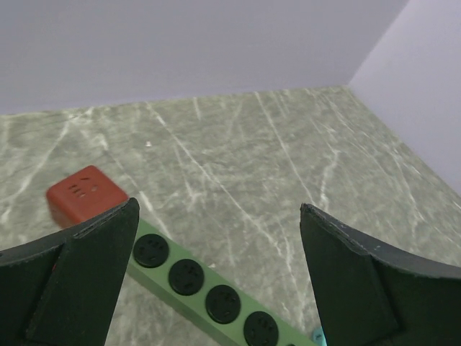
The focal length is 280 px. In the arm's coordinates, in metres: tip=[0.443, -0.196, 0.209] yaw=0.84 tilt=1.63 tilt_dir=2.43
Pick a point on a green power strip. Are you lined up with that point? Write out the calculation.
Green power strip: pixel (163, 279)
Where the gripper would land if lowered straight down: (164, 314)
Error right in the image ≈ -0.009 m
Error up in the image ≈ 0.024 m
Image right, in the arm's axes = (cos(yaw), sin(yaw)) = (cos(0.84), sin(0.84)) = (0.667, 0.745)
Image up, in the arm's axes = (-sin(yaw), cos(yaw)) = (-0.745, 0.667)
Move = error right × image right + error up × image up = -0.009 × (0.667, 0.745) + 0.024 × (-0.745, 0.667) = (-0.024, 0.009) m
New position = tip + move = (0.443, -0.196) + (-0.024, 0.009) = (0.419, -0.187) m
Length of the move = √((-0.024)² + 0.009²) = 0.026 m
Lined up (within 0.02 m)? 0.026 ≥ 0.02, so no
